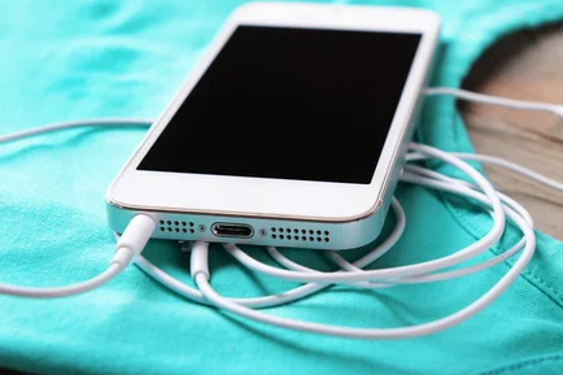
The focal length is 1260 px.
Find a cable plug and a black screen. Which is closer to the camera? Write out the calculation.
Cable plug: at (134, 239), depth ≈ 26.8 cm
Black screen: at (291, 107), depth ≈ 31.1 cm
Comparison: 26.8 < 31.1
Closer to the camera: cable plug
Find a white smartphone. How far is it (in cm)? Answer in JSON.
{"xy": [286, 127], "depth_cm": 30.2}
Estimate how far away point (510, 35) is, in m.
0.389
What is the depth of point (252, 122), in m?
0.303
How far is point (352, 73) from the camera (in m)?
0.328
